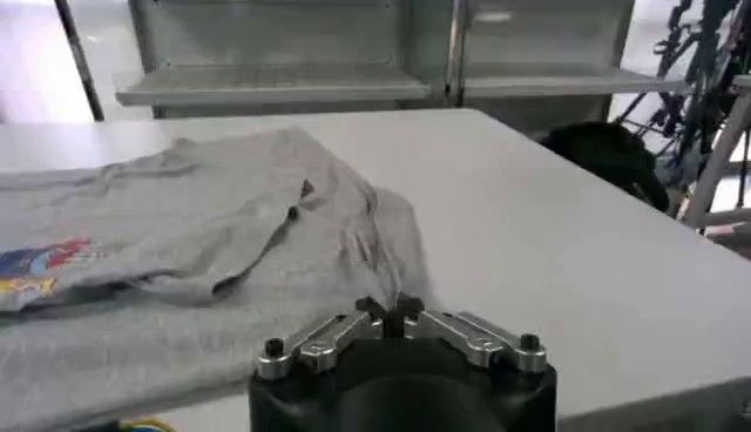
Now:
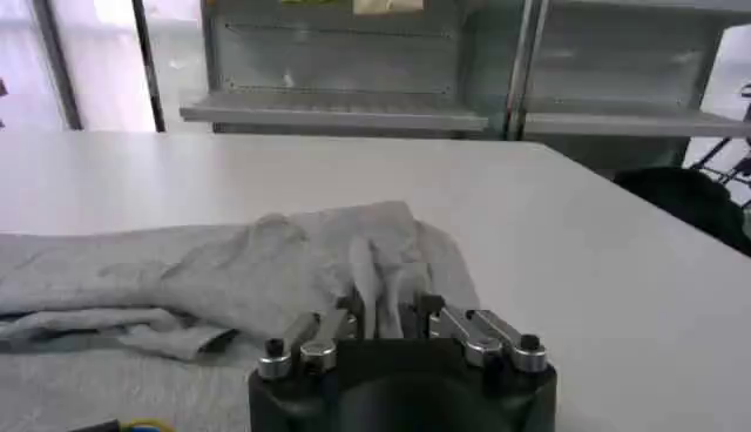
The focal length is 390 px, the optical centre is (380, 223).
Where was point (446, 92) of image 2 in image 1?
[389, 61]
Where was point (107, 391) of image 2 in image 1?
[136, 343]
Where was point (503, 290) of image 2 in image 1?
[446, 238]
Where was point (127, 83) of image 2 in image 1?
[47, 67]
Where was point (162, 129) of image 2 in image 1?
[100, 118]
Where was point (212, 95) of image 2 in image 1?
[149, 77]
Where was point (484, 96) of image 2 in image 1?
[425, 65]
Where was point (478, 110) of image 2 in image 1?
[420, 78]
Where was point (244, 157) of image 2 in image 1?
[202, 142]
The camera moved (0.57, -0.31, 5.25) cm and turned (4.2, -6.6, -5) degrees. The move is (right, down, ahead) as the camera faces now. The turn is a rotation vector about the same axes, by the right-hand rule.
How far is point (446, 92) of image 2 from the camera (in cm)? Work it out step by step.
Match in image 1: (389, 61)
Lens distortion: small
With the camera's turn undone = (389, 61) rotated by (-4.2, 6.6, 5) degrees = (446, 95)
Disparity in y = 95 - 92 = 3 px, too small to triangulate
Depth ~ 149.4 cm
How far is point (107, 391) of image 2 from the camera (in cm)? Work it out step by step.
Match in image 1: (136, 343)
Lens distortion: small
With the camera's turn undone = (136, 343) rotated by (-4.2, 6.6, 5) degrees = (180, 347)
Disparity in x = 180 - 107 = 73 px
Pixels from centre = 180 - 380 = -200 px
Depth = (focal length * move right - pixels from centre * move ahead) / disparity = (390 * 0.57 - (-200) * 5.25) / 73 = (222.3 - (-1050)) / 73 = 1272.3 / 73 = 17.4 cm
